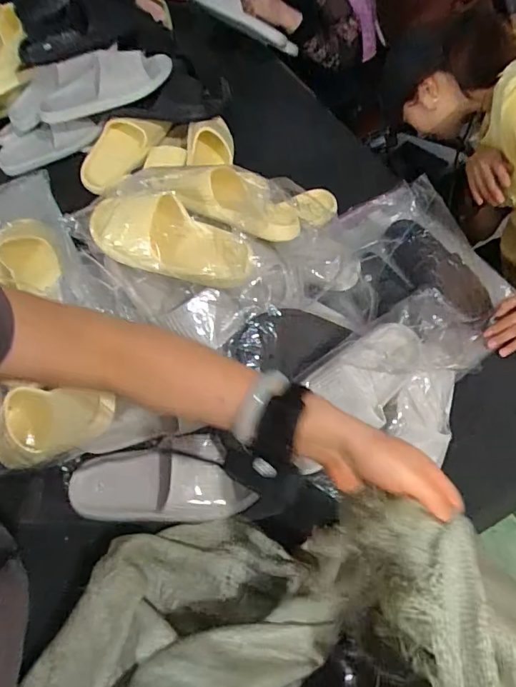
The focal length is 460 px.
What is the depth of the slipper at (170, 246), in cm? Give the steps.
Edge pixels: (90, 215), (251, 256)
Real span parallel to the image plane ~ 23.4 cm
Span in the image = sqrt((251 - 90)**2 + (256 - 215)**2) = 166 px
Depth = focal length * real span / span in the image = 460 * 23.4 / 166 = 64.8 cm
